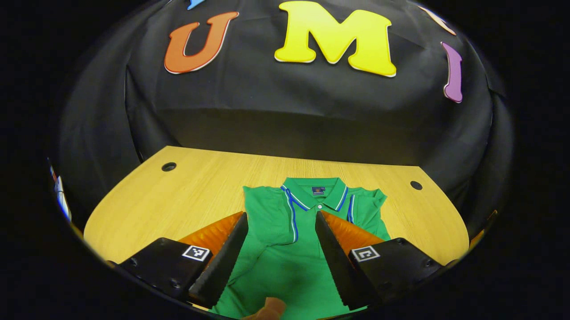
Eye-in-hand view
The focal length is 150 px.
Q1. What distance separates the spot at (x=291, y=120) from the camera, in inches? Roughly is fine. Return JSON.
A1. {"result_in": 16}

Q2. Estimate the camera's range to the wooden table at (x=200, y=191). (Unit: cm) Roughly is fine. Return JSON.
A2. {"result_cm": 34}

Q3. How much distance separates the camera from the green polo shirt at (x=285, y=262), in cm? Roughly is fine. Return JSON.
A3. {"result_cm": 20}

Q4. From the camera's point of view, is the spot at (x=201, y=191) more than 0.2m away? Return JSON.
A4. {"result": true}

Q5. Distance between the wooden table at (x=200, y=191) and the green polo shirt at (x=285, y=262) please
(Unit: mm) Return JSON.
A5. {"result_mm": 295}

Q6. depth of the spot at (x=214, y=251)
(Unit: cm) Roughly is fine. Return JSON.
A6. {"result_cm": 7}

